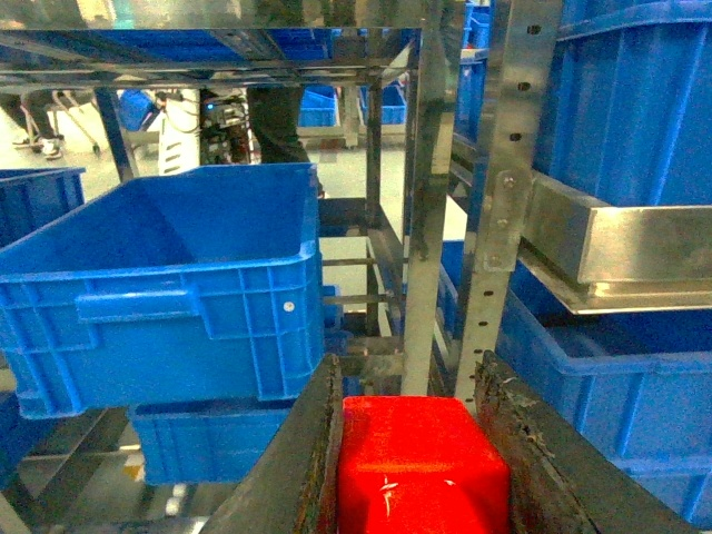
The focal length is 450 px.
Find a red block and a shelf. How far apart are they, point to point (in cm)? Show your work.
Red block: at (421, 467), depth: about 7.6 cm
Shelf: at (507, 166), depth: about 48.3 cm
Difference across the image: about 21.4 cm
Depth difference = 48.3 - 7.6 = 40.7 cm
Straight-line distance = sqrt(difference across the image^2 + depth difference^2) = sqrt(21.4^2 + 40.7^2) = 46.0 cm
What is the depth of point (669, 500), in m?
0.669
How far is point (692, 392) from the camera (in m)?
0.580
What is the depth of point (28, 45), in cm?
50.1
